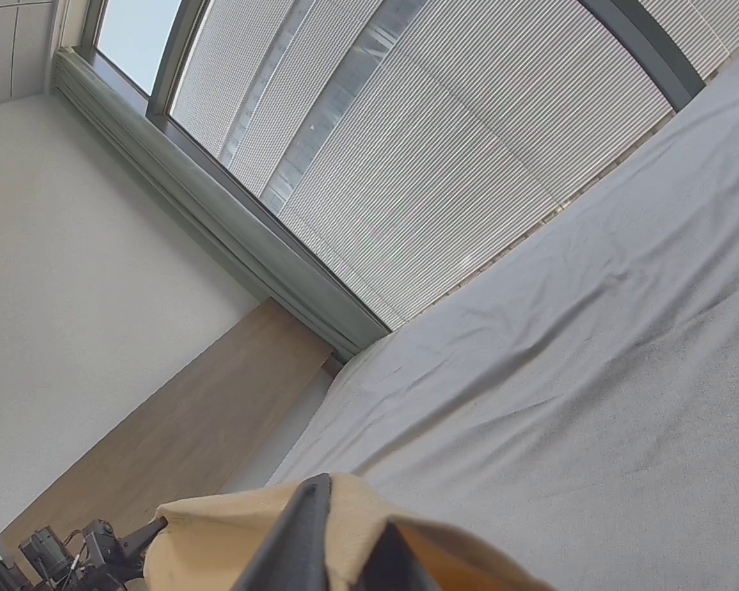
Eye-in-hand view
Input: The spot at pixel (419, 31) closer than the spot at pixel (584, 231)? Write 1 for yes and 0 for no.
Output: 0
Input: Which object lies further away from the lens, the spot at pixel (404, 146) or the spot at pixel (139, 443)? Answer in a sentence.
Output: Ranking the spot at pixel (404, 146) and the spot at pixel (139, 443) by depth, the farther comes out as the spot at pixel (404, 146).
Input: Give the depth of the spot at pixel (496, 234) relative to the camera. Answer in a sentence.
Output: The scene depth at the spot at pixel (496, 234) is 114cm.
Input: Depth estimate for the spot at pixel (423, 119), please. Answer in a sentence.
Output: From the lens, the spot at pixel (423, 119) is about 105cm away.
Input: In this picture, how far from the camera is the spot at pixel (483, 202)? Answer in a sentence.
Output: The scene depth at the spot at pixel (483, 202) is 111cm.
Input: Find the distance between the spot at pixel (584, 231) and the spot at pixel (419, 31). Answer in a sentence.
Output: The actual distance between the spot at pixel (584, 231) and the spot at pixel (419, 31) is close to 81cm.
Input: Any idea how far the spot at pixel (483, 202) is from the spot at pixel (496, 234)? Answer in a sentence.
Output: A string stretched from the spot at pixel (483, 202) to the spot at pixel (496, 234) would measure 12cm.
